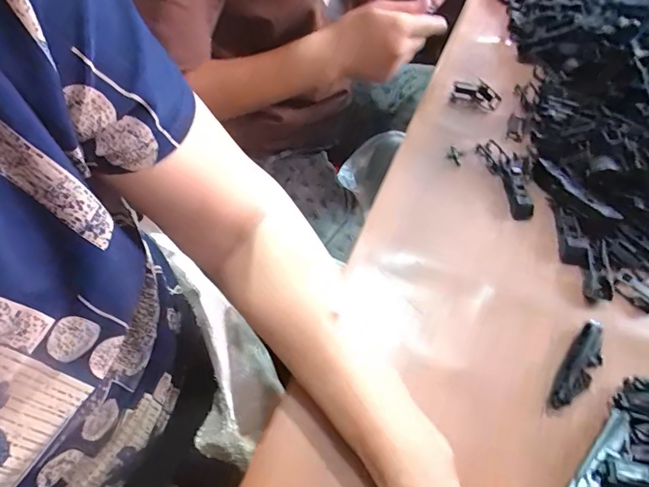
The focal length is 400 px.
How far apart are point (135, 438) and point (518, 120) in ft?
1.669

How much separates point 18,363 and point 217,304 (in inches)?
8.13

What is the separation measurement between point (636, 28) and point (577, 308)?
36.0 centimetres

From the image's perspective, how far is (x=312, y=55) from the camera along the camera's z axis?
46.5 centimetres

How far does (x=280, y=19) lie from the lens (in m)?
0.468

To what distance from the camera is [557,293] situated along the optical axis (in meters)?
0.359

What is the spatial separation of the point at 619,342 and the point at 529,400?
99mm

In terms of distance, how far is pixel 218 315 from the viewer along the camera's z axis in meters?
0.401

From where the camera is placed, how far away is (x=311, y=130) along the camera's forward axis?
2.170 ft

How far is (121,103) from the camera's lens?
0.618 ft

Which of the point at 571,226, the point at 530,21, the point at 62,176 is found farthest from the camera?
the point at 530,21

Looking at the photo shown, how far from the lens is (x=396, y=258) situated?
15.61 inches

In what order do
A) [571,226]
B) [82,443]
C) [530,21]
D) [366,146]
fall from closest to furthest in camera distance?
[82,443]
[571,226]
[530,21]
[366,146]

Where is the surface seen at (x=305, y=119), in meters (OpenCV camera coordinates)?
(-0.031, -0.197, 0.635)

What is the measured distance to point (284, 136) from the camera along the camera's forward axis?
63.3 centimetres

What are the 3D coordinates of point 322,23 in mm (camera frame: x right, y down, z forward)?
(-3, -273, 496)

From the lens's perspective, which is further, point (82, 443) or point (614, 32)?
point (614, 32)

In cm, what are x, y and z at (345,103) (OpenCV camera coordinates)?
(3.7, -24.6, 70.2)

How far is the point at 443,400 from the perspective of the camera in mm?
319

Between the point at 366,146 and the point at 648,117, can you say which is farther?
the point at 366,146

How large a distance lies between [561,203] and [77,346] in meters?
0.430

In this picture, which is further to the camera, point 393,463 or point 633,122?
point 633,122

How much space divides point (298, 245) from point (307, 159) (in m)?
0.424
